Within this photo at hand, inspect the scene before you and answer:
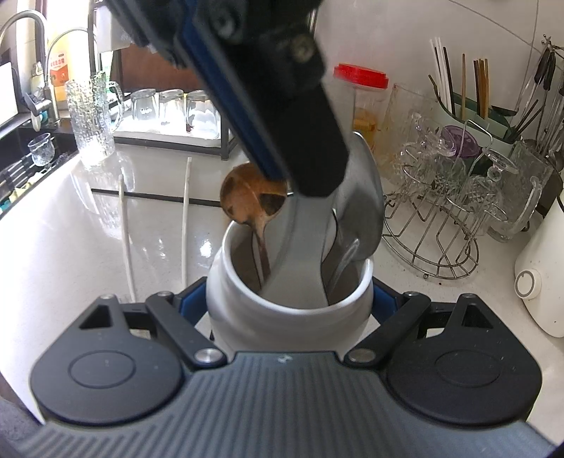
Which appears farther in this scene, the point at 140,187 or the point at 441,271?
the point at 140,187

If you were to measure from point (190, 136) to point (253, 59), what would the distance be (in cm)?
43.2

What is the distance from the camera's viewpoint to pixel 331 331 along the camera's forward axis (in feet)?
0.29

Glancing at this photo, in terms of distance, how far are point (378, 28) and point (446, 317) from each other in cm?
47.1

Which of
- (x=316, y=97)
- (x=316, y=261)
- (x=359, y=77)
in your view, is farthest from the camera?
(x=359, y=77)

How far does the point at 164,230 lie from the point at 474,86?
56.6 centimetres

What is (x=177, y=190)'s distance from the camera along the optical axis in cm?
33.4

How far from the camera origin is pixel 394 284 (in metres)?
0.25

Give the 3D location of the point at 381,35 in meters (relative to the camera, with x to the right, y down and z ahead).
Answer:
(0.170, -0.323, 0.358)

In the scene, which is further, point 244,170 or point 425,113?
point 425,113

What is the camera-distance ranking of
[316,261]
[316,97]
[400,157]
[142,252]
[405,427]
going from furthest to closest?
1. [400,157]
2. [142,252]
3. [316,261]
4. [316,97]
5. [405,427]

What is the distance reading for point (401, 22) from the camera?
0.33 m

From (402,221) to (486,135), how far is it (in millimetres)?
212

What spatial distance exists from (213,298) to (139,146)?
44.2cm

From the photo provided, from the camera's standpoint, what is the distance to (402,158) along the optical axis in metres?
0.30

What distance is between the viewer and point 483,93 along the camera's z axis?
298mm

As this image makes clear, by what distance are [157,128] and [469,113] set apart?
57.8cm

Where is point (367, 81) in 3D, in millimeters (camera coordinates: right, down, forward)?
(124, -206, 345)

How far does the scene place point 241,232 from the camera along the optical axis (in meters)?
0.11

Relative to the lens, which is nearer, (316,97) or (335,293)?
(316,97)

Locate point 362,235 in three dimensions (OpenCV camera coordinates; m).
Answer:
(0.030, 0.007, 0.098)

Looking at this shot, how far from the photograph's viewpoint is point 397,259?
28.2cm

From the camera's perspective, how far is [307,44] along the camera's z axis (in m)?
0.04
